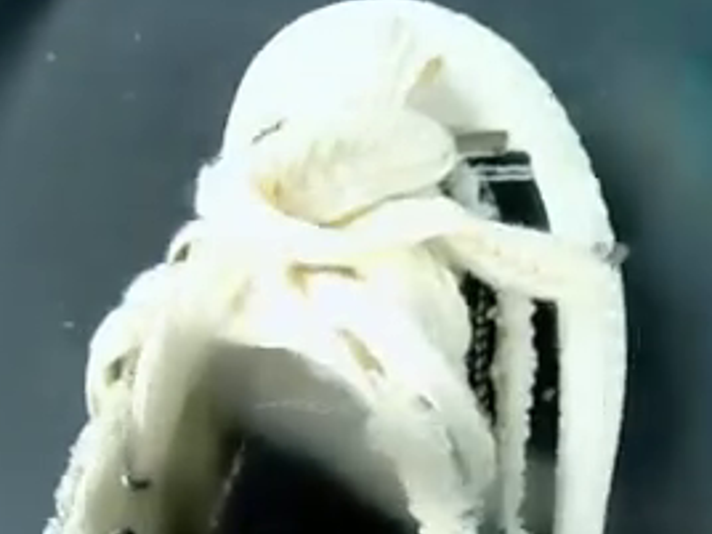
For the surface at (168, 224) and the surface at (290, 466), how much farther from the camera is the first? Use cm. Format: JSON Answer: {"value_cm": 9.4}
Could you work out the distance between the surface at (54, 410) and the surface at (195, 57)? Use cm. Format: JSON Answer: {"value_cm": 14.2}
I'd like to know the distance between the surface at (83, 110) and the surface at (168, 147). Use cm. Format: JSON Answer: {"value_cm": 5.1}
